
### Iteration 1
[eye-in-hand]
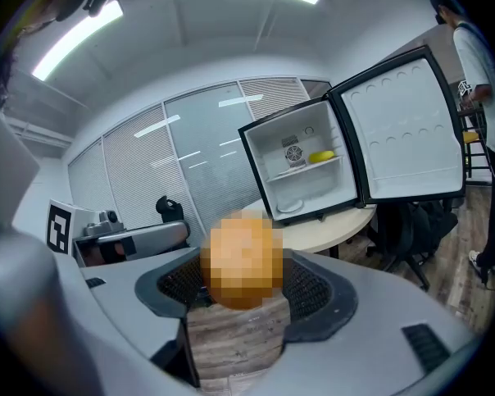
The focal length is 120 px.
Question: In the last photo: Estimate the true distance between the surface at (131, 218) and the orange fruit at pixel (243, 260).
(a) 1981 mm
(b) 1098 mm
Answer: a


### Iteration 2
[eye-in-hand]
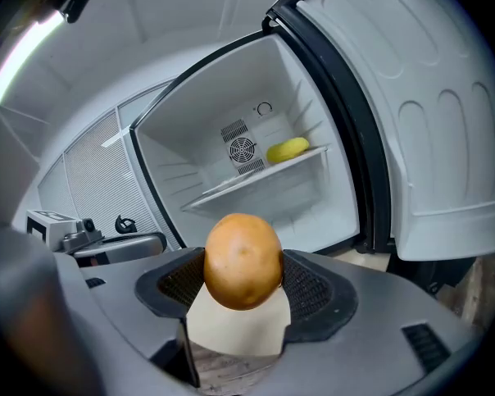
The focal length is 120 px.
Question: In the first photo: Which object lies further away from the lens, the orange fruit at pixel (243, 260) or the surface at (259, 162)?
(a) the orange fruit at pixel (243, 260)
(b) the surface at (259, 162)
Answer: b

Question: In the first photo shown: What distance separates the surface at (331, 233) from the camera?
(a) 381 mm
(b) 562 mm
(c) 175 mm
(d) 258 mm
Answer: a

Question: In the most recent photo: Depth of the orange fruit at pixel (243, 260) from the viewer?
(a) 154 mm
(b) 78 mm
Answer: b

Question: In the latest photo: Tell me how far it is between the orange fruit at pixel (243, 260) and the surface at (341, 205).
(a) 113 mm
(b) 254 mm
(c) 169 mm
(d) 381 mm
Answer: b

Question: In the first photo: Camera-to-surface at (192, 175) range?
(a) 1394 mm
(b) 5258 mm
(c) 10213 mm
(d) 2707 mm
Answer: a

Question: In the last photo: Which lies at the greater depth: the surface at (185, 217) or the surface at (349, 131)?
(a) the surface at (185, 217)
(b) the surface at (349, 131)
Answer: a

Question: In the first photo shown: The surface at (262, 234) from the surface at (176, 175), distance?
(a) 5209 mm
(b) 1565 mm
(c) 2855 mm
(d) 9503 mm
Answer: b

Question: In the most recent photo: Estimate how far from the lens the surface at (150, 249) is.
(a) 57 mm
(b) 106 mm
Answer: b

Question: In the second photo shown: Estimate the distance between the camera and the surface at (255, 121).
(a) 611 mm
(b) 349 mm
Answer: b

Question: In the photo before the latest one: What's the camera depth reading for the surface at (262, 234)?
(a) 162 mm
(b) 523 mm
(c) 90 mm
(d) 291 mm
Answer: c

